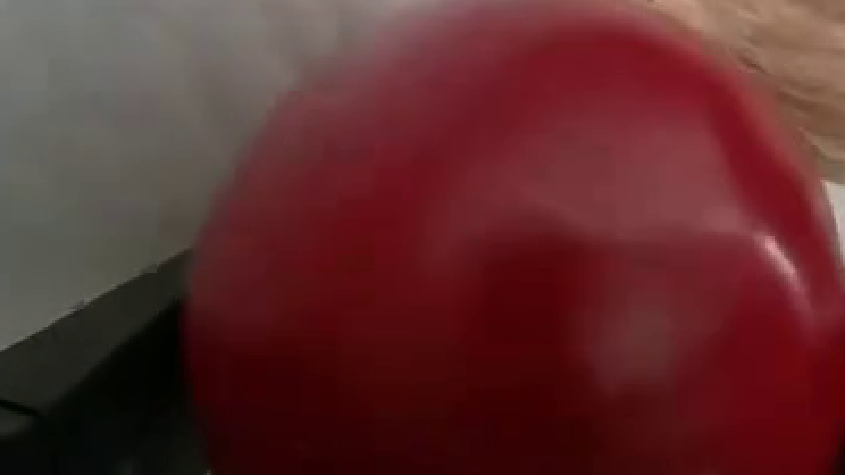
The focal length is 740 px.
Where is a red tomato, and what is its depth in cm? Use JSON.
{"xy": [519, 319], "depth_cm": 6.1}
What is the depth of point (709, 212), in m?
0.064
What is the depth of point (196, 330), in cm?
7.3
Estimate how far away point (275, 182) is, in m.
0.071
